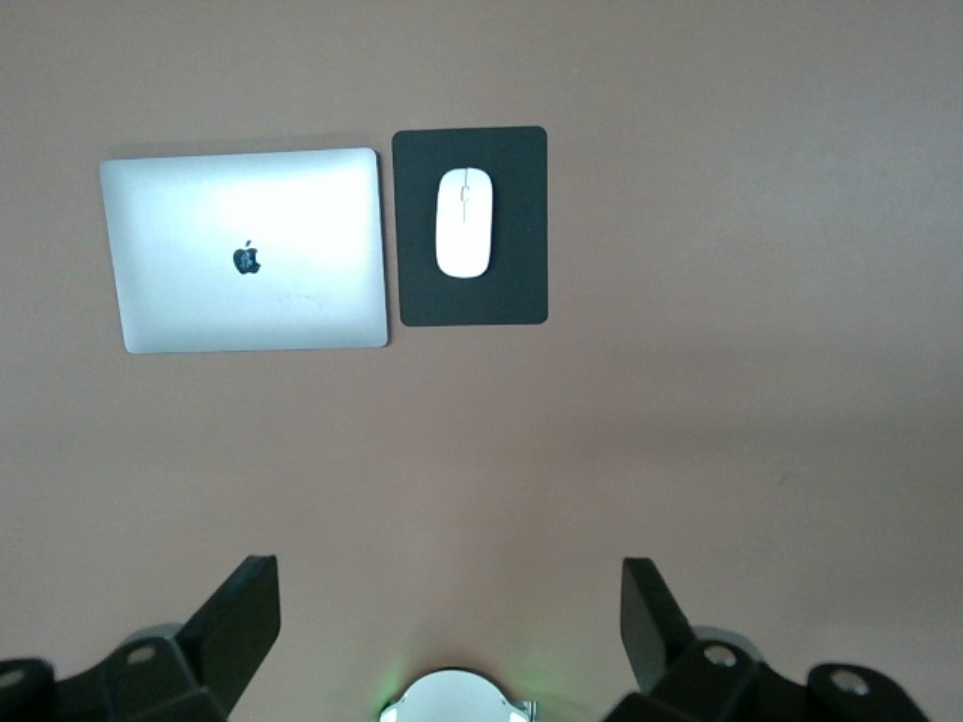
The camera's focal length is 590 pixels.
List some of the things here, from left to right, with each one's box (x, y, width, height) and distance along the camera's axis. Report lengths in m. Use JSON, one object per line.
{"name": "silver laptop", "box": [101, 149, 287, 204], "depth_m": 0.634}
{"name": "black mouse pad", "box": [393, 126, 155, 200], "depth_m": 0.639}
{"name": "white computer mouse", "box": [436, 167, 58, 111], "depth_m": 0.602}

